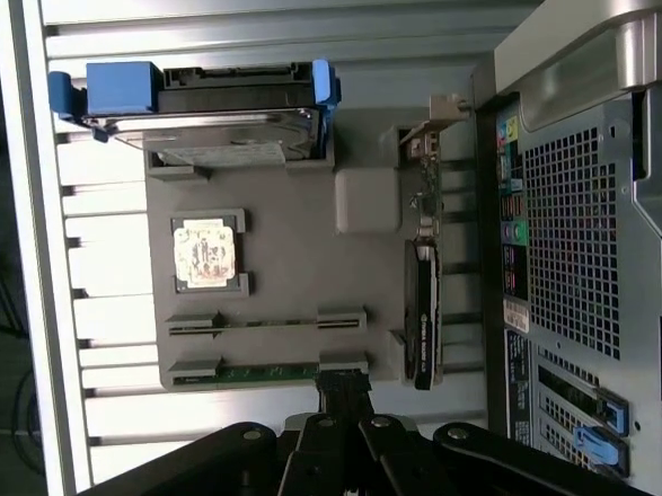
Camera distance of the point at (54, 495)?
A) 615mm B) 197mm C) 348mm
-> C
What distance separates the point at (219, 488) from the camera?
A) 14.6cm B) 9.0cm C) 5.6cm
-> B
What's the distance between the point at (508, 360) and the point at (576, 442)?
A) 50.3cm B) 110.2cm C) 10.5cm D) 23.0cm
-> C
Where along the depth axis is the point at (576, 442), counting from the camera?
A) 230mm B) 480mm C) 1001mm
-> A
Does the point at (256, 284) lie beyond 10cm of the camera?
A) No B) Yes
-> B
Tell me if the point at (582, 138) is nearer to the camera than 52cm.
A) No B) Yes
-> B
